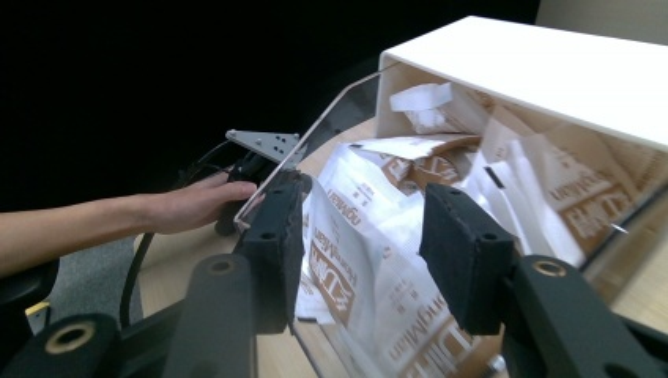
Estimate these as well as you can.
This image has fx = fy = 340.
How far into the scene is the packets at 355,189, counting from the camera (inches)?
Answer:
6.8
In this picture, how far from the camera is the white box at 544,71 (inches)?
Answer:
5.3
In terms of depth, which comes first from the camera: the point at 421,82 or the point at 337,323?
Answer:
point at 337,323
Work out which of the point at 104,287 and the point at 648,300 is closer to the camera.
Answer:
point at 648,300
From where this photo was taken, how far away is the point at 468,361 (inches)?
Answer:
4.3
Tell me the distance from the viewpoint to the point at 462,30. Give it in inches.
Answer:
7.2
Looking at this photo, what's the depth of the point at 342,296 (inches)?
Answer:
5.8
